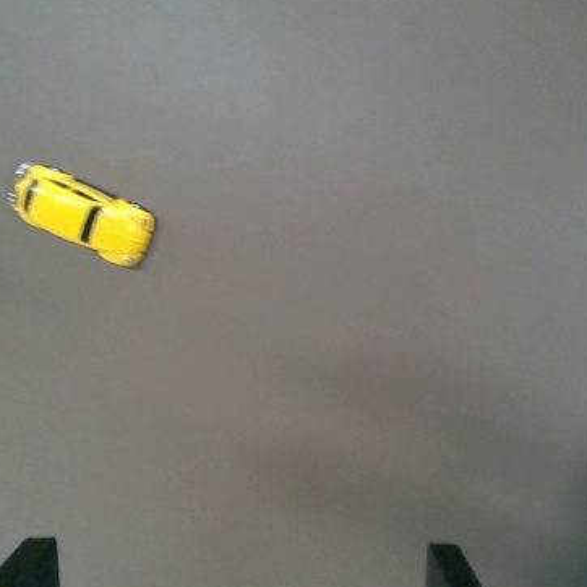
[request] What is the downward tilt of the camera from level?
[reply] 80 degrees
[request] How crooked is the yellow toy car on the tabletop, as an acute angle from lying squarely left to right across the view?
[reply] 29 degrees
